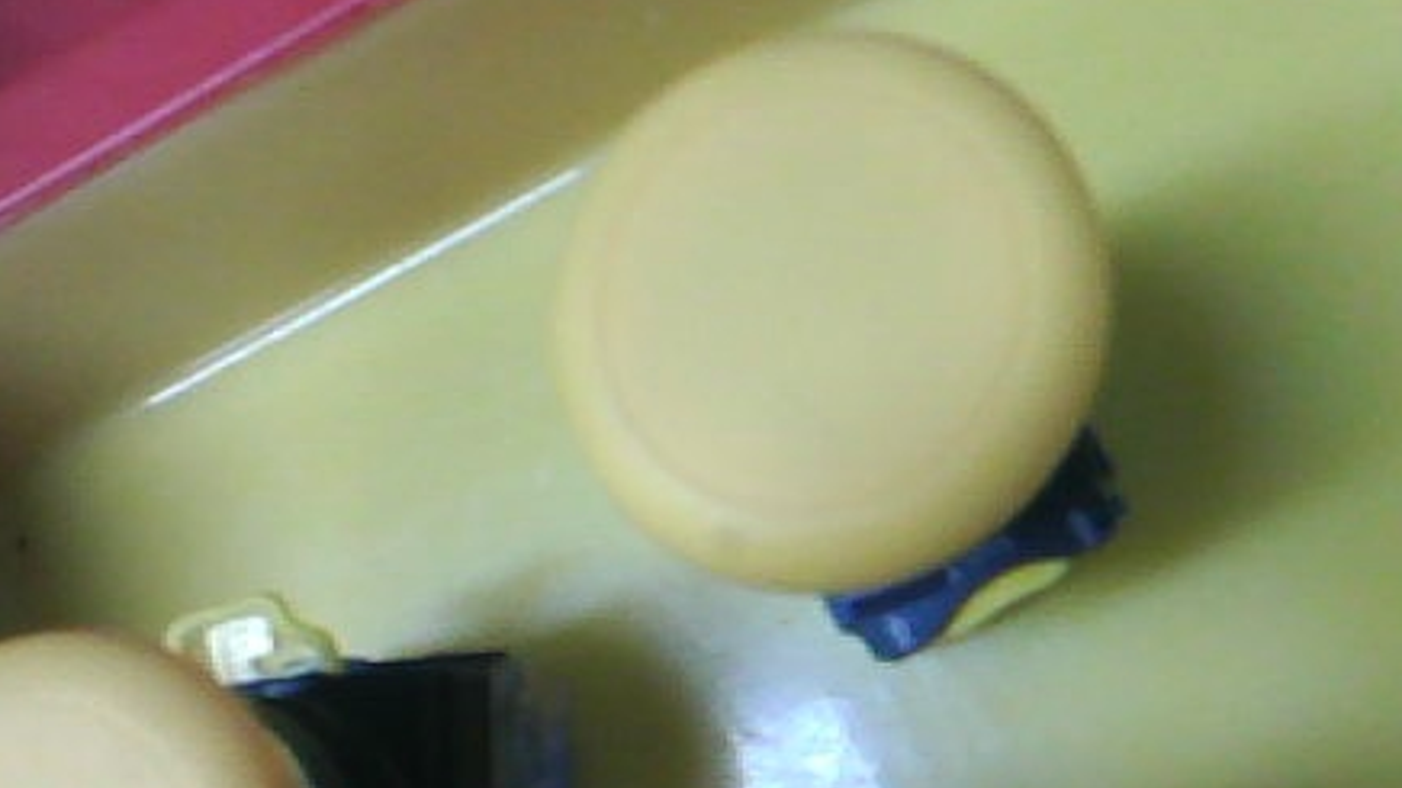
Question: what depth is the yellow button at (831, 316) at
Answer: 10.5 cm

Question: Looking at the yellow button at (831, 316), how wide is it?
Answer: 3.7 cm

Question: Estimate how far from the lens the yellow tray at (1400, 734) is.
Answer: 16.6 cm

